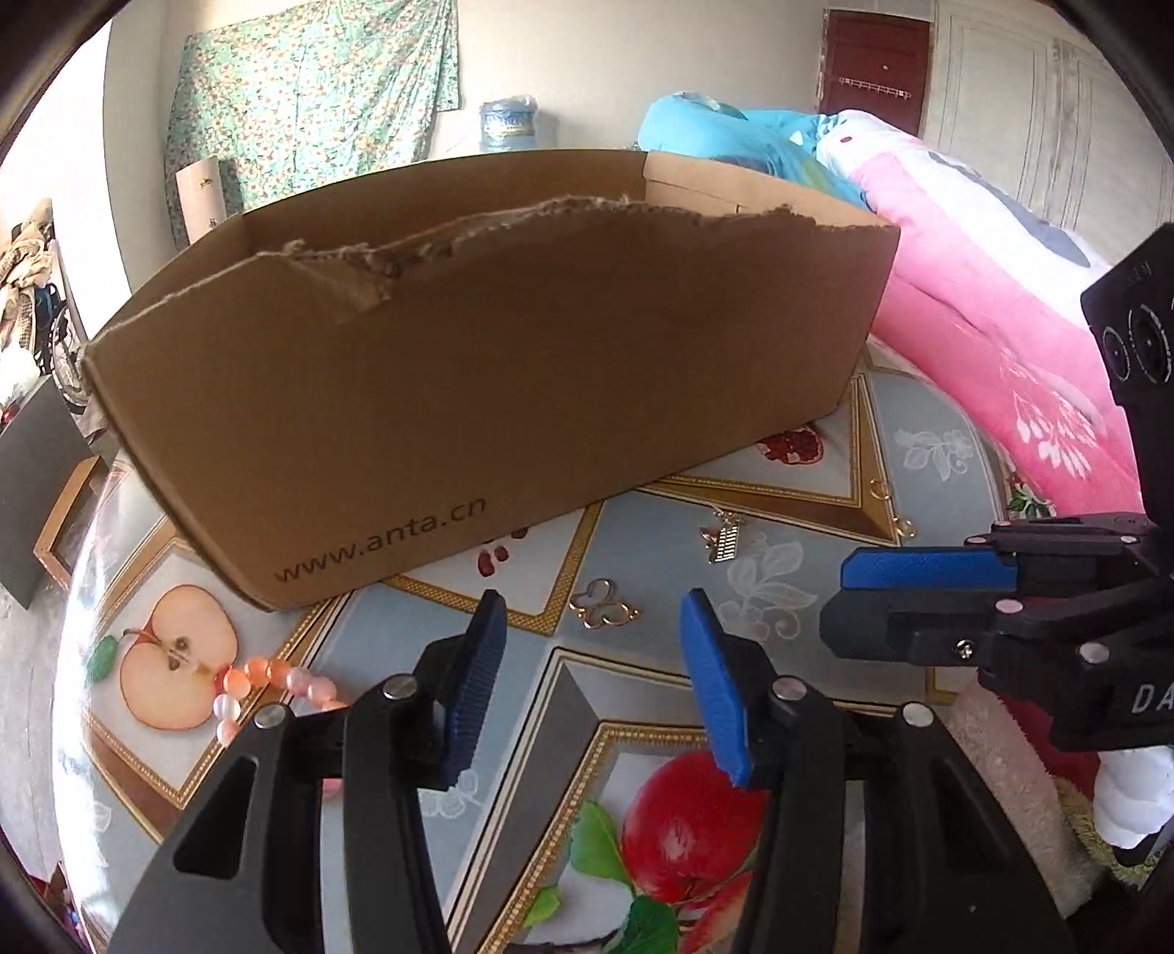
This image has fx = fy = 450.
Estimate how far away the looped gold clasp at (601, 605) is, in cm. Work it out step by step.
Actual span ≈ 1.7 cm
Edges: (586, 587), (618, 626)
Span in pixels = √((618 − 586)² + (626 − 587)²) = 50 px
Distance = focal length × actual span ÷ span in pixels = 450 × 1.7 ÷ 50 = 15.3 cm
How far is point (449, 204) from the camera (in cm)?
23.8
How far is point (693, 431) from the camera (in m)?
0.169
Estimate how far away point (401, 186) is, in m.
0.215
